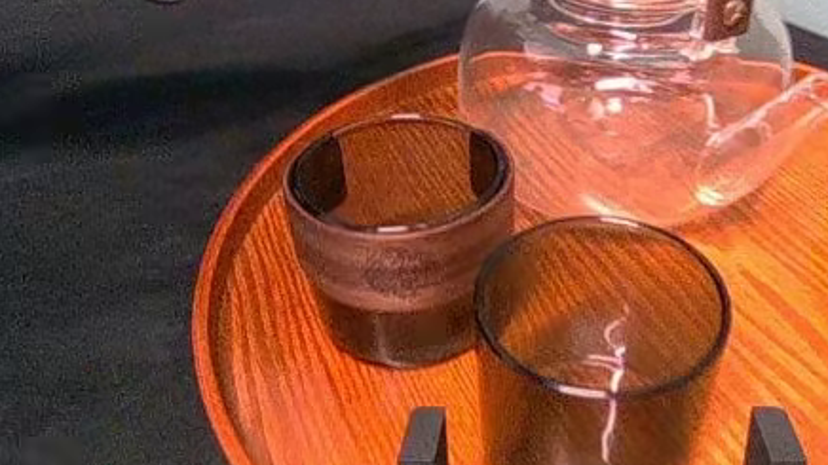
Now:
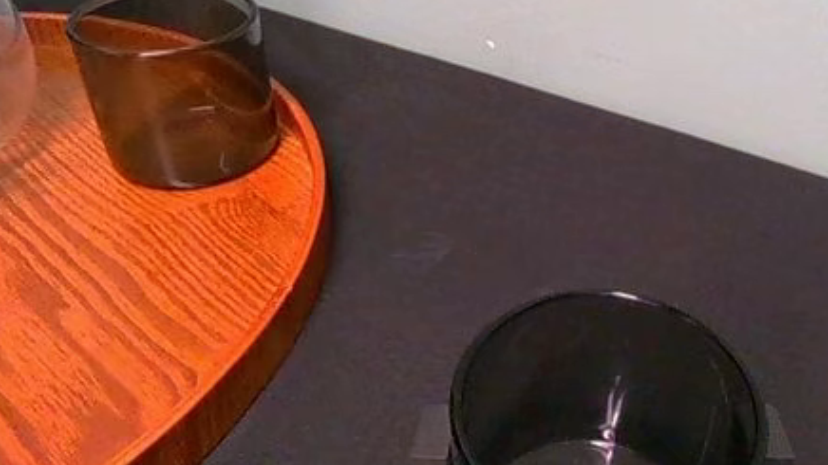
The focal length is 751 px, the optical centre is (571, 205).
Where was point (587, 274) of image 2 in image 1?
out of view
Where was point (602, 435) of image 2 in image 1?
out of view
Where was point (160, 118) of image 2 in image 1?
out of view
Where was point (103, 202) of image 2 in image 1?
out of view
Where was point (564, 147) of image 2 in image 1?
out of view
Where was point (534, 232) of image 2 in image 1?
out of view
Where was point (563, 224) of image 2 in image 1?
out of view
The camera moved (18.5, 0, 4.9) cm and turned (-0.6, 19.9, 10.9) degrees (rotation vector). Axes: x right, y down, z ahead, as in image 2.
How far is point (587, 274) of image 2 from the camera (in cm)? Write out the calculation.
In image 1: out of view, so can't triangulate
Depth by eye ~ 27.9 cm
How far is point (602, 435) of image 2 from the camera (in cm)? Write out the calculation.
In image 1: out of view, so can't triangulate
Depth by eye ~ 19.7 cm
